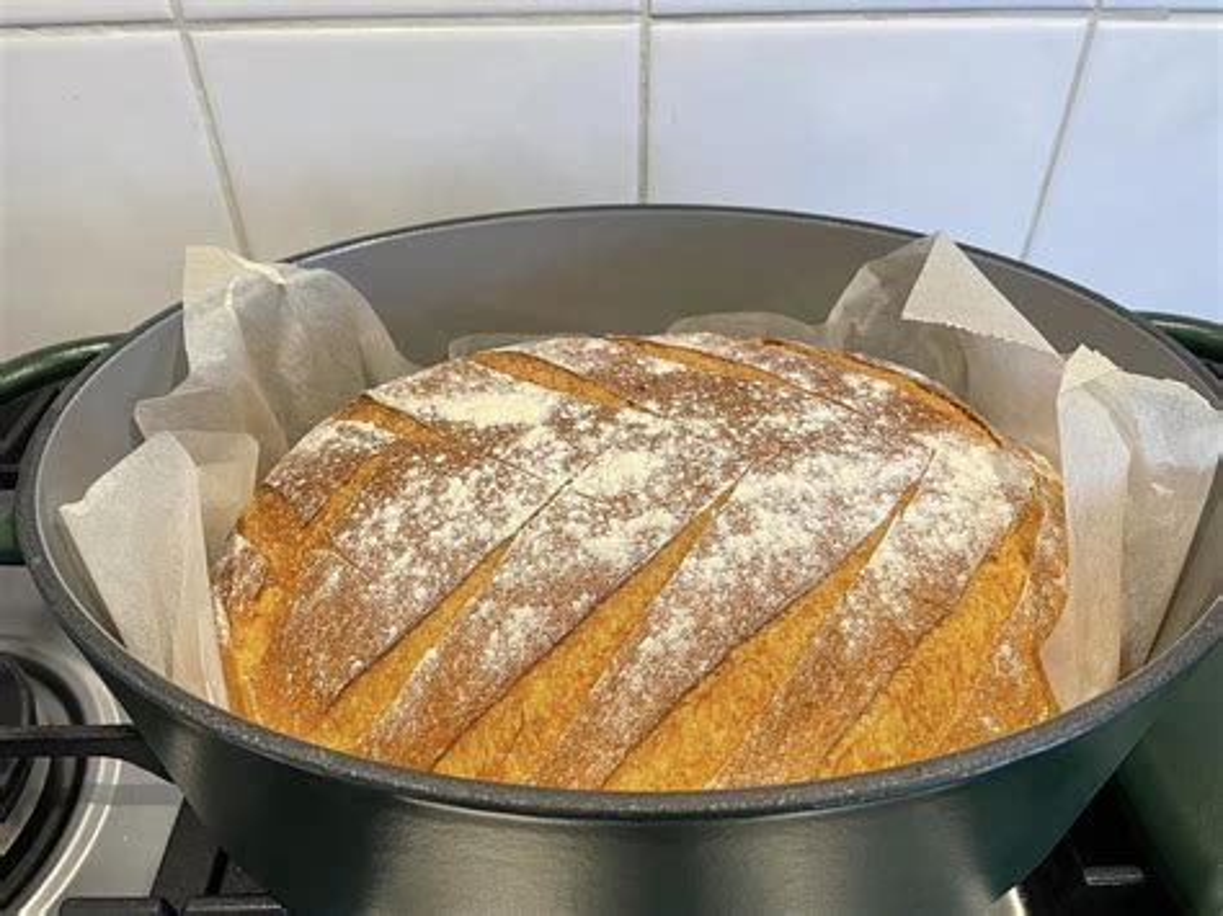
Relative to the camera, the crusty bread loaf at x=648, y=566 sits at a depth of 525 mm.
Along the camera's viewing axis, point x=228, y=388 is 597 mm out.
The 3D distance between the crusty bread loaf at x=648, y=566 and point x=1170, y=176 comes to 251 mm.
Point x=710, y=45 sits 619 mm from the camera.
Point x=1170, y=176 sits 657 mm from the camera.
Point x=89, y=91 appears at a camera distance of 627 mm.
